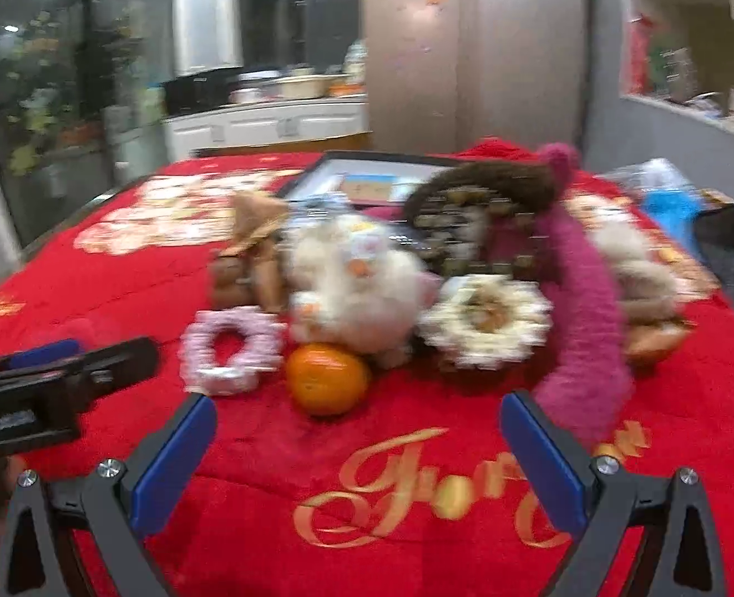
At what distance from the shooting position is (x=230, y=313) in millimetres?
210

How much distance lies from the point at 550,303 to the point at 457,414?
82mm

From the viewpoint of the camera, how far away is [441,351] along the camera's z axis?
6.86 inches

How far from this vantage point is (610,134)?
0.911m

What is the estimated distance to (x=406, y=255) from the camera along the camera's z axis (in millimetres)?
159

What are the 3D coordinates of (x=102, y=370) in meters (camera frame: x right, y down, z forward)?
(-0.099, 0.027, 0.098)

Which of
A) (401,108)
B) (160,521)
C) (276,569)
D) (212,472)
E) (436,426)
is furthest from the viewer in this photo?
(401,108)

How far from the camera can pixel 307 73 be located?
1661 mm

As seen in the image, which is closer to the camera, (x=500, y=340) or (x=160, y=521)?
(x=160, y=521)

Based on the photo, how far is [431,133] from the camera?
1.244 m

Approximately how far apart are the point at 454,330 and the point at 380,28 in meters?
1.340

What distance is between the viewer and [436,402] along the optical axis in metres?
0.173

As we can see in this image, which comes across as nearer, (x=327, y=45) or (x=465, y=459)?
(x=465, y=459)

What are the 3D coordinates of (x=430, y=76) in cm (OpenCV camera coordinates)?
(24.9, -85.1, 110.1)

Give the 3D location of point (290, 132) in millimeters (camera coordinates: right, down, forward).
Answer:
(-417, -918, 1701)

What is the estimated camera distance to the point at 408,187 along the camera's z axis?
1.416ft

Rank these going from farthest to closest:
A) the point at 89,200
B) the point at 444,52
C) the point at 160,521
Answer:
the point at 89,200 → the point at 444,52 → the point at 160,521

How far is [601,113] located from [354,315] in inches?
55.42

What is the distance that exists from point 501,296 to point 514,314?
1.5 centimetres

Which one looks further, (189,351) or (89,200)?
(89,200)

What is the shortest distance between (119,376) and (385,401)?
5.08 inches

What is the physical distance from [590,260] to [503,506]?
0.436 feet

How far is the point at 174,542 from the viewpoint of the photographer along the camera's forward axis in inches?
4.05
